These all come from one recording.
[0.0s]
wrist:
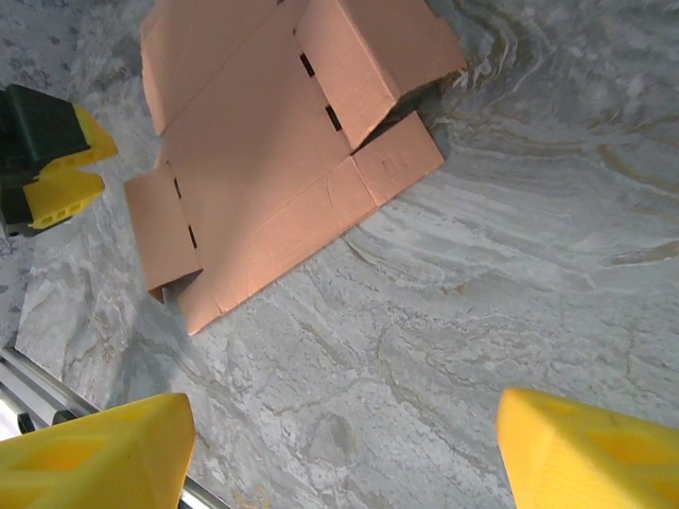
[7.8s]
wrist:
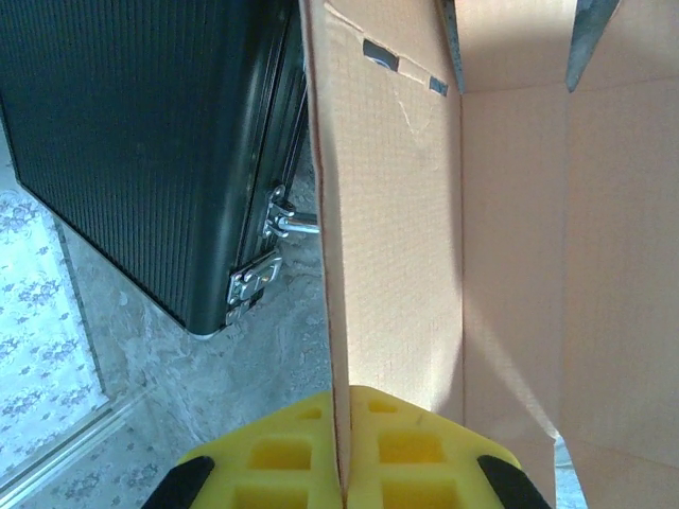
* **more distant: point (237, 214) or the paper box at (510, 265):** Point (237, 214).
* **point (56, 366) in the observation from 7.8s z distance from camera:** 0.601m.
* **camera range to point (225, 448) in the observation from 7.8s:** 0.067m.
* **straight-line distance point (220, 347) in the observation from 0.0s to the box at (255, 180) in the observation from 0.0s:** 0.123m.
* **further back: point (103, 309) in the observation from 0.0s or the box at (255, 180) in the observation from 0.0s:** Point (103, 309) in the observation from 0.0s.
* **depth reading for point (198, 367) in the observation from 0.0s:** 0.312m.
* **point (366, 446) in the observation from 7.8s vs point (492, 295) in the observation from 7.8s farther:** Point (492, 295) in the observation from 7.8s.
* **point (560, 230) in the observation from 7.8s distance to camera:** 0.163m.
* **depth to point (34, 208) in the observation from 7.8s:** 0.469m.
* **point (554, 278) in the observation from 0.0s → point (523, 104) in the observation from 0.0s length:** 0.085m.
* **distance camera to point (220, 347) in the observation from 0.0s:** 0.302m.
